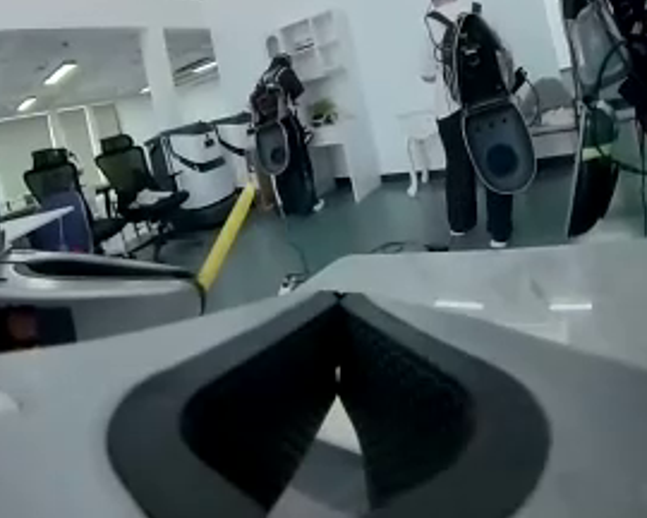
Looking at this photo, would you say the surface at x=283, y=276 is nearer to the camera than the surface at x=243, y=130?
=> Yep.
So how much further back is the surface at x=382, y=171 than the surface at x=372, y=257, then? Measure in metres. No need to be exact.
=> 2.8 meters.
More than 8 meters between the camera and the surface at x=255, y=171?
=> Nope.
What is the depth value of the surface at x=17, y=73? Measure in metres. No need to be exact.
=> 3.7 meters.
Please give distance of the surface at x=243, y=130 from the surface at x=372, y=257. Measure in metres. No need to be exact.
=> 3.5 meters.
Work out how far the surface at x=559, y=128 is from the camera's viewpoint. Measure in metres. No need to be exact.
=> 2.3 meters.
